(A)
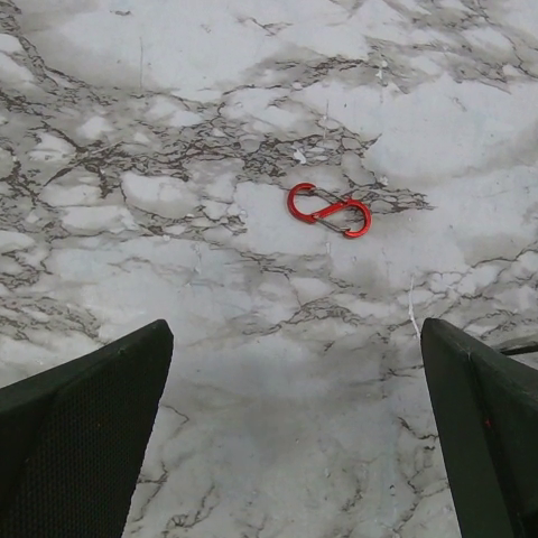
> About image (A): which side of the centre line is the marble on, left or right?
Left
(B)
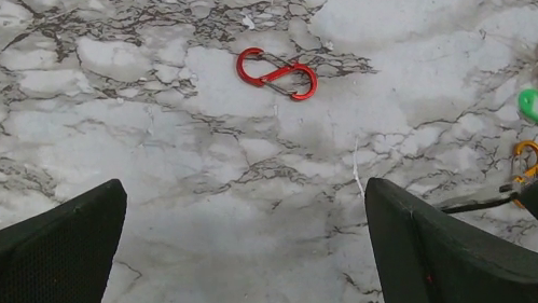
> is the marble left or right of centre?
Left
